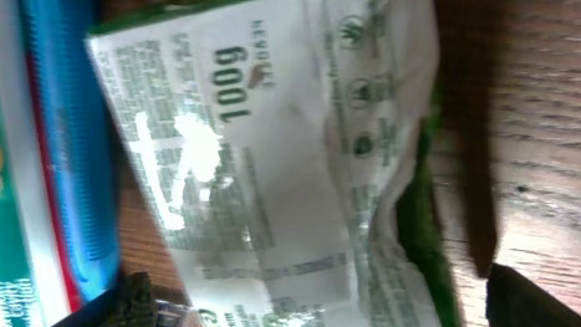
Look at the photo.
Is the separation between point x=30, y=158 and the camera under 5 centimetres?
No
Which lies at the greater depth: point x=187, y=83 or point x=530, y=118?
Point x=530, y=118
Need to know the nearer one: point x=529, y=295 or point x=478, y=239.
Point x=529, y=295
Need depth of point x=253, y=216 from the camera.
Approx. 7.0 centimetres
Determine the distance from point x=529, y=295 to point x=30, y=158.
Approx. 11.3 centimetres
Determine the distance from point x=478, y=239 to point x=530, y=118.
Approx. 3.2 centimetres
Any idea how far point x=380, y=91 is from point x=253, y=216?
Approx. 3.0 centimetres
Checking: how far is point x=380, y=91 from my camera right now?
Approx. 6.1 centimetres
